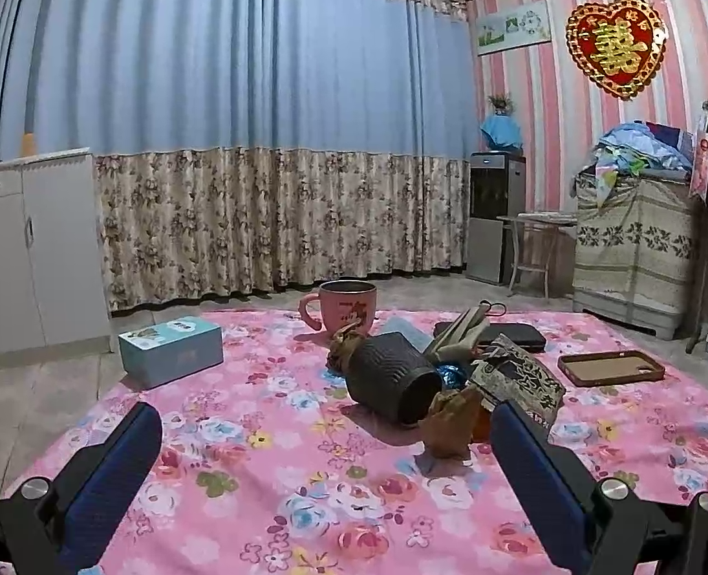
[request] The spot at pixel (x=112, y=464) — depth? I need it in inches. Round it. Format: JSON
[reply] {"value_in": 3}
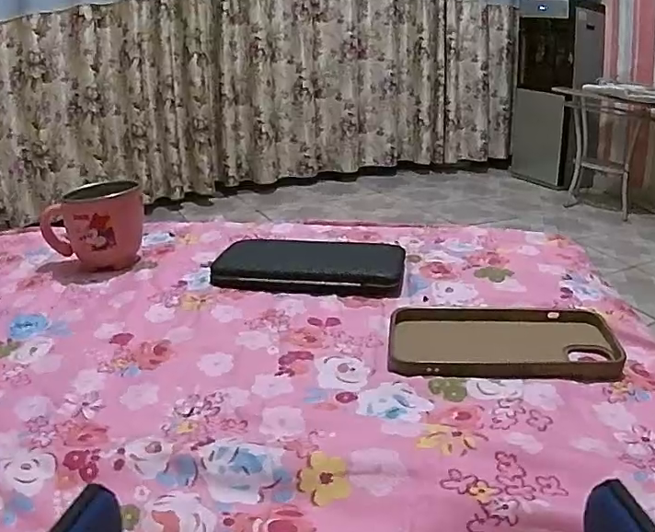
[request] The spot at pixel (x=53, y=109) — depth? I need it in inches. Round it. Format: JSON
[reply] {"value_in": 85}
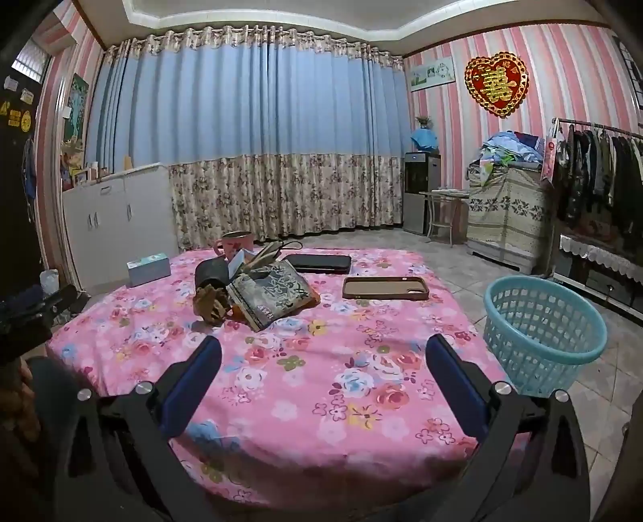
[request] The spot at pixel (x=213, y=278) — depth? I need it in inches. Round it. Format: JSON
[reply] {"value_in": 14}
